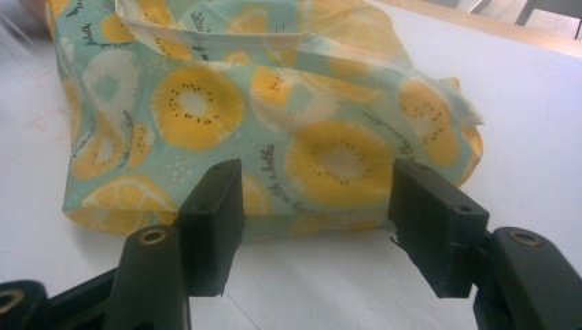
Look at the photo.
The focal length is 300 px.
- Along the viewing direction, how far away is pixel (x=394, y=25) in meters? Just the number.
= 0.362
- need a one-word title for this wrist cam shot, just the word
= Gripper
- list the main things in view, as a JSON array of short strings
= ["fruit-print wrap or pouch", "black gripper fingers", "white tabletop"]
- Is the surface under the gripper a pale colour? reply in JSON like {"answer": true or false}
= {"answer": true}
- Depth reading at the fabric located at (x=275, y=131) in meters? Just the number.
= 0.148
